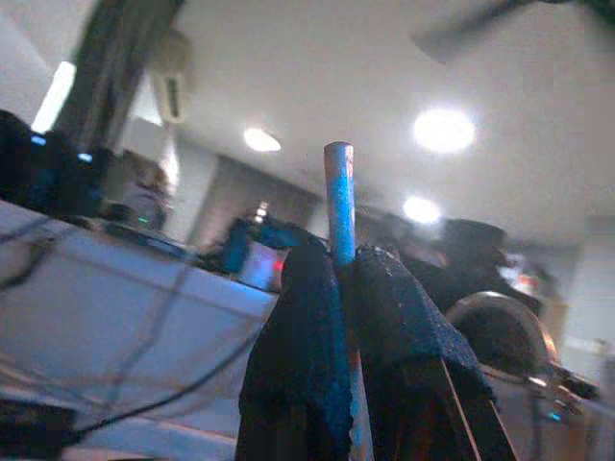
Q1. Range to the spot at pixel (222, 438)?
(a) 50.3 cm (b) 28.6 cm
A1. a

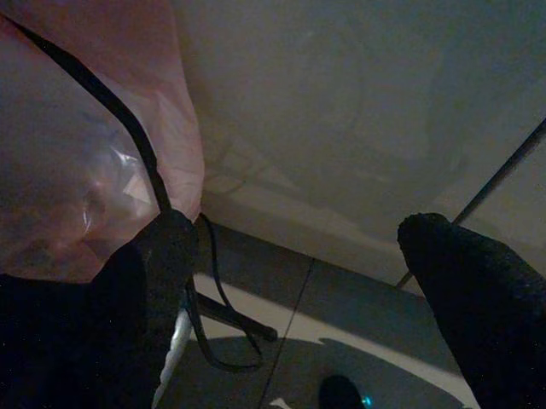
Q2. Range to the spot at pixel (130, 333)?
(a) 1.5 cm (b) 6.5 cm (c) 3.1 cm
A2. b

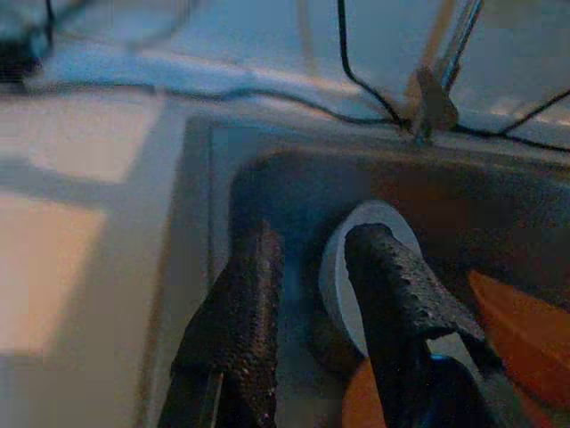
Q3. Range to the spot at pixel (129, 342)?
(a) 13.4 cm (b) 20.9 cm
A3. a

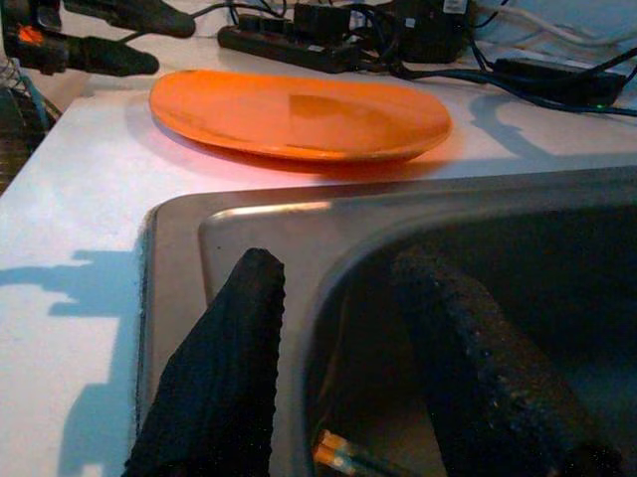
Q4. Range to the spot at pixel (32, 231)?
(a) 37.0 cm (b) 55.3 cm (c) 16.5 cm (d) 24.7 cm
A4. c

